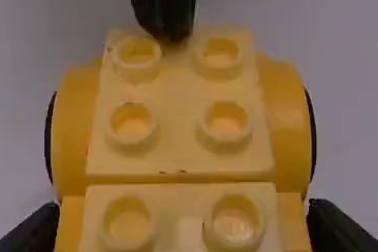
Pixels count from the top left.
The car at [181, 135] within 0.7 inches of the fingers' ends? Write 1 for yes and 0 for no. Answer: 0
